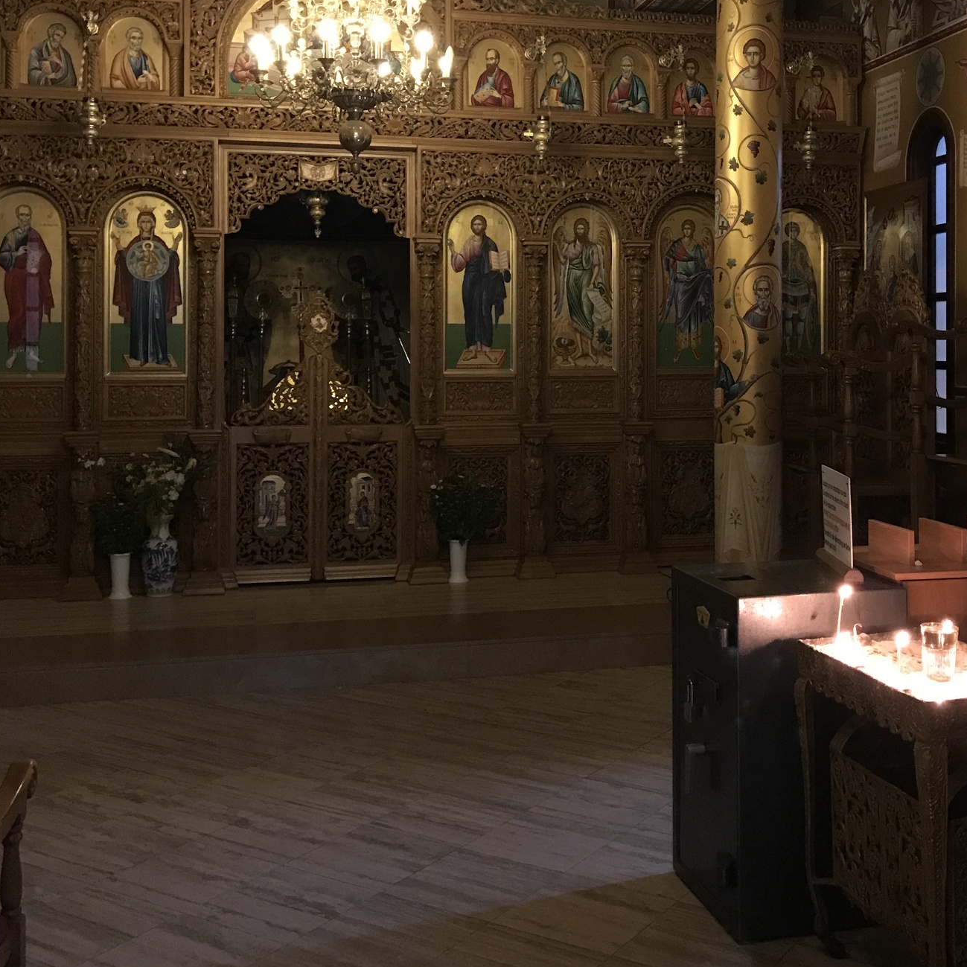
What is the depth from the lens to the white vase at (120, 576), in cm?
869.5
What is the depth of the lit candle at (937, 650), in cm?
351.4
